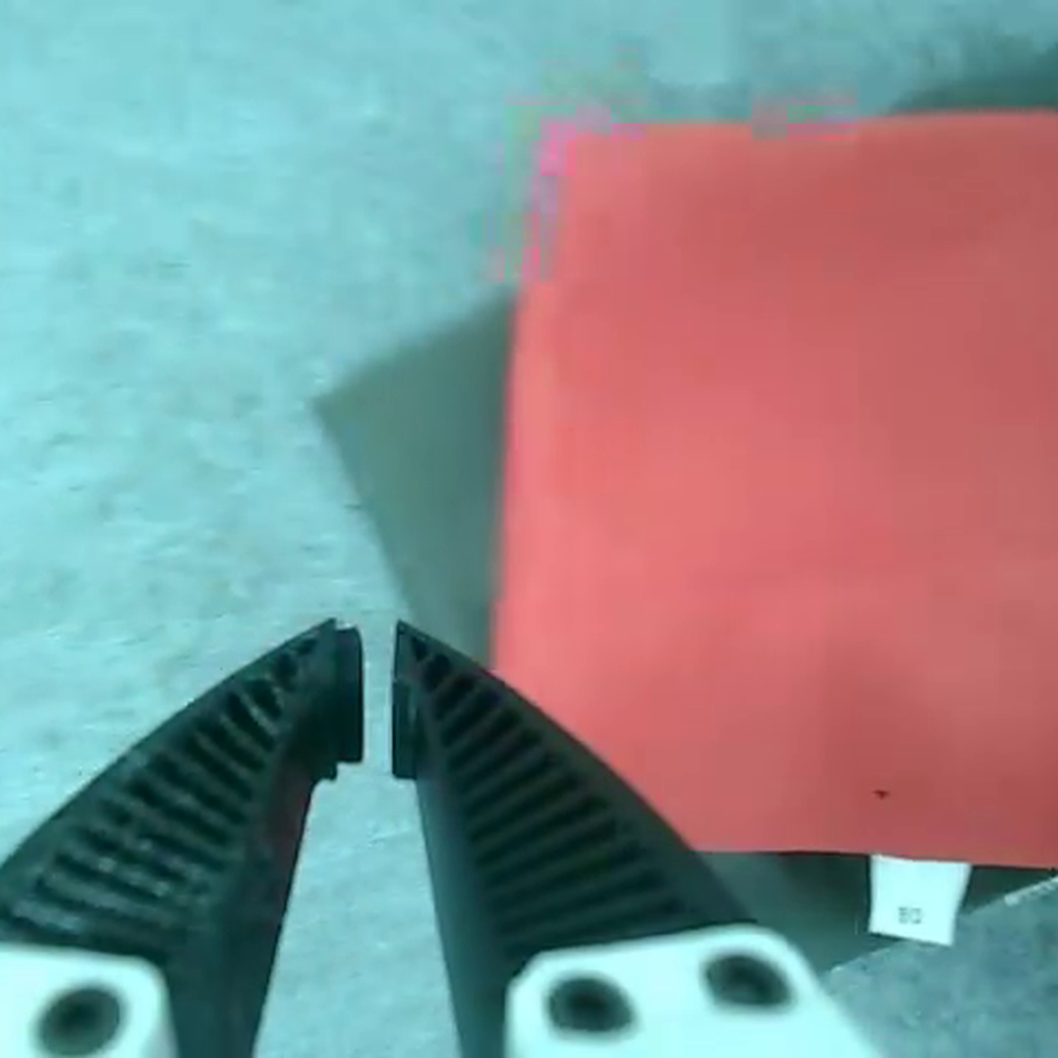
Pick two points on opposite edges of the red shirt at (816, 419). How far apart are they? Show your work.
Real size: about 13.1 cm
Endpoints: (816, 133), (816, 849)
Apparent size = 849 - 133 = 716 px
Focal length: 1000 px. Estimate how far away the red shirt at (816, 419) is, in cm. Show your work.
Depth = focal length * real size / apparent size = 1000 * 13.1 / 716 = 18.3 cm
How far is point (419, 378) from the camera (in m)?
0.22
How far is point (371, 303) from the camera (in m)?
0.23
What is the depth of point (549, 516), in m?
0.20
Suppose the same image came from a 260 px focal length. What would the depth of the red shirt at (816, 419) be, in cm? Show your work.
Depth = focal length * real size / apparent size = 260 * 13.1 / 716 = 4.8 cm
